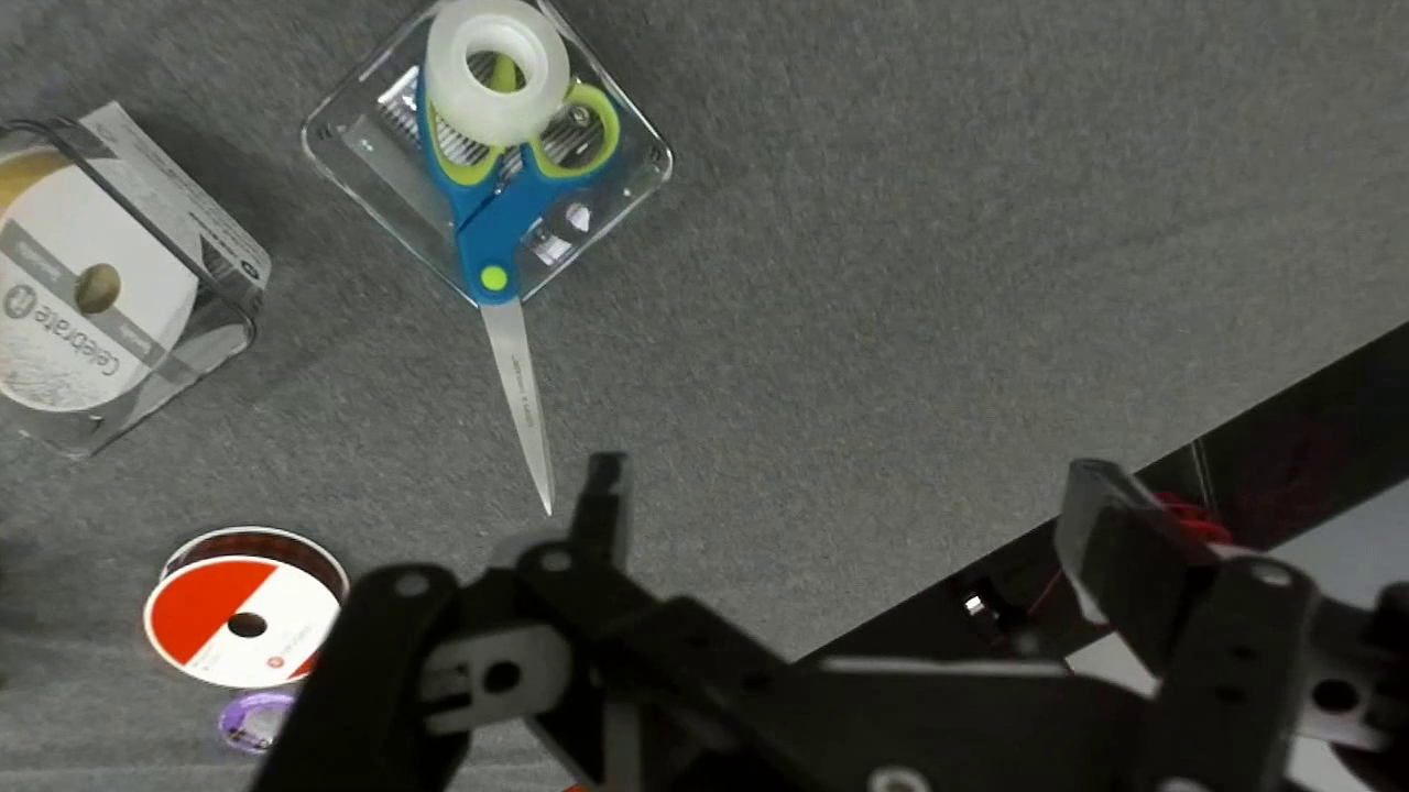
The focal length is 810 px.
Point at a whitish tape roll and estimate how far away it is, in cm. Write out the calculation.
Location: (487, 106)
Edge pixels: (423, 73), (570, 73)
Size in the image = 570 − 423 = 147 px
Actual size ≈ 5.4 cm
Distance from the camera = focal length × actual size / size in the image = 810 × 5.4 / 147 = 29.8 cm
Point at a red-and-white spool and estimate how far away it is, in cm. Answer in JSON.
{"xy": [251, 590], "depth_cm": 43.6}
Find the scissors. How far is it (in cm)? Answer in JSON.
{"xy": [497, 212], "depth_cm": 31.2}
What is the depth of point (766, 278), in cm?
42.7
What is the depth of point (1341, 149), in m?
0.458
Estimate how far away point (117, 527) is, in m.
0.428
